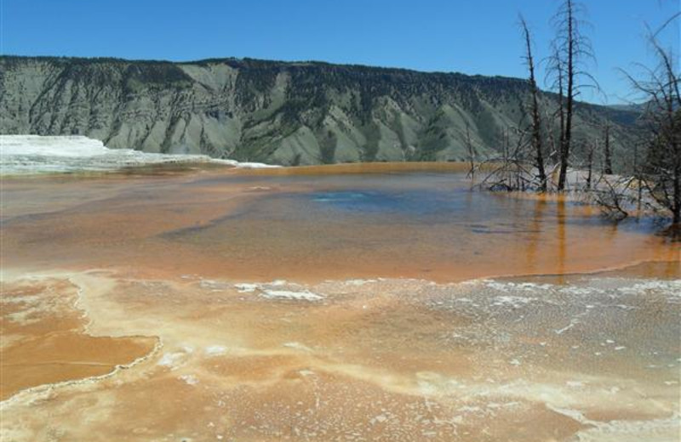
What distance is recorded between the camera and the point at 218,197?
2084 cm

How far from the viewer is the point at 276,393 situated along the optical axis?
14.9ft

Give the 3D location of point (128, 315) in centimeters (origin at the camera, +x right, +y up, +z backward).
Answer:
(-237, -106, -648)

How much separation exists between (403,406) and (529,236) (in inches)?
318

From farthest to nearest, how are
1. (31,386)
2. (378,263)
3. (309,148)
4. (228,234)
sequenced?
1. (309,148)
2. (228,234)
3. (378,263)
4. (31,386)

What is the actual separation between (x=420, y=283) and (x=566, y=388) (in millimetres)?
3303

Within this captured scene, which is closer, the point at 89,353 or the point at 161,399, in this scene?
the point at 161,399

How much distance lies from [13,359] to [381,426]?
350 cm

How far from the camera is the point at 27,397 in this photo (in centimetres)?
453

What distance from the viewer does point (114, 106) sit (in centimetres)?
7788

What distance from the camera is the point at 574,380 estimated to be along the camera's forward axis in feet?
15.3

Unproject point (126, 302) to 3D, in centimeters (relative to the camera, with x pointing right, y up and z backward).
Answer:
(-258, -98, -702)

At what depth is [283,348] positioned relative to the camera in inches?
214

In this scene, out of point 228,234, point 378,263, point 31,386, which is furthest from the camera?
point 228,234

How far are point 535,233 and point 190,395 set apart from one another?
9.19m

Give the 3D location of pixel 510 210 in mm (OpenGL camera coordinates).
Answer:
(4796, 300, -16422)

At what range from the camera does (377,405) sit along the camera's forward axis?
14.2ft

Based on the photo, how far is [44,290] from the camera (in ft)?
25.0

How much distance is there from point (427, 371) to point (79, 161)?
1739 inches

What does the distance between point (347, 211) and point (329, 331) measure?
1085cm

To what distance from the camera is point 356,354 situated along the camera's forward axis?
5277 millimetres

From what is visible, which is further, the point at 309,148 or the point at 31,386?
the point at 309,148
